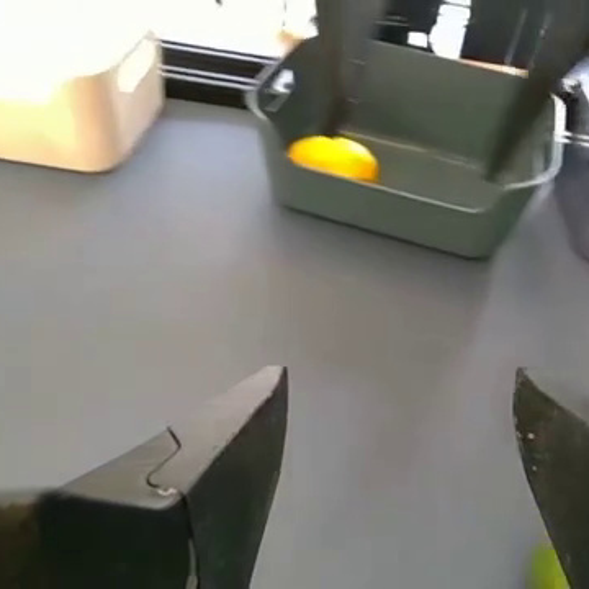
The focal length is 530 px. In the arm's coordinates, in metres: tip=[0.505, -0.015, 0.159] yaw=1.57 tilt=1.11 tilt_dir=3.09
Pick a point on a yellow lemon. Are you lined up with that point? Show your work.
Yellow lemon: pixel (332, 156)
Where the gripper would land, going straight down: below the picture
Offset right in the picture ≈ -0.011 m
Offset up in the picture ≈ 0.265 m
Picture right, in the arm's axes = (cos(yaw), sin(yaw)) = (cos(1.57), sin(1.57)) = (0.001, 1.000)
Picture up, in the arm's axes = (-sin(yaw), cos(yaw)) = (-1.000, 0.001)
Move = offset right × picture right + offset up × picture up = -0.011 × (0.001, 1.000) + 0.265 × (-1.000, 0.001) = (-0.265, -0.011) m
Target = tip + move = (0.505, -0.015) + (-0.265, -0.011) = (0.240, -0.026) m
Distance to move = √((-0.265)² + (-0.011)²) = 0.265 m
Lined up (within 0.02 m)? 0.265 ≥ 0.02, so no
